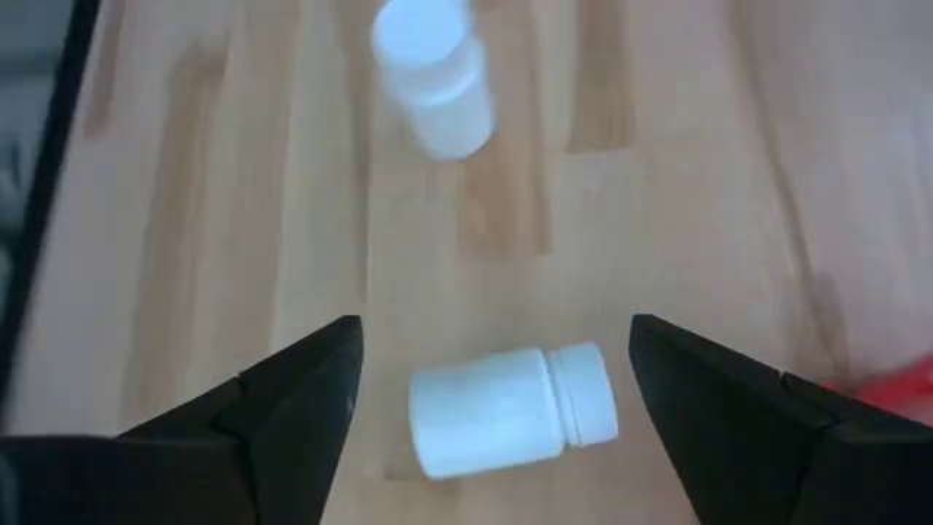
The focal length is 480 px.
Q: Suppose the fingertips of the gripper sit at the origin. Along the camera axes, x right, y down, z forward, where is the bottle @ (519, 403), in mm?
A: (8, 30, 53)
